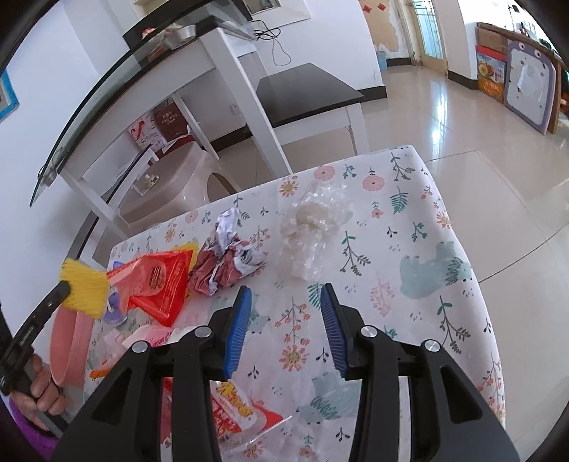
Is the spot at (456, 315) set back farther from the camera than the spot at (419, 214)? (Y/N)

N

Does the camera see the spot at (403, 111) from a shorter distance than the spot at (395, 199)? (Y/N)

N

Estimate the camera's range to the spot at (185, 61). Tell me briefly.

Measured from the camera, the spot at (185, 61) is 29.0 centimeters away.

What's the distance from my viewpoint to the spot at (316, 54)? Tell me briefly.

The spot at (316, 54) lies at roughly 108.5 centimeters from the camera.

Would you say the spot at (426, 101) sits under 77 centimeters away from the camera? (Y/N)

N

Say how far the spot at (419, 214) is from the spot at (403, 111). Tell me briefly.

A string stretched from the spot at (419, 214) to the spot at (403, 111) would measure 150.2 centimeters.

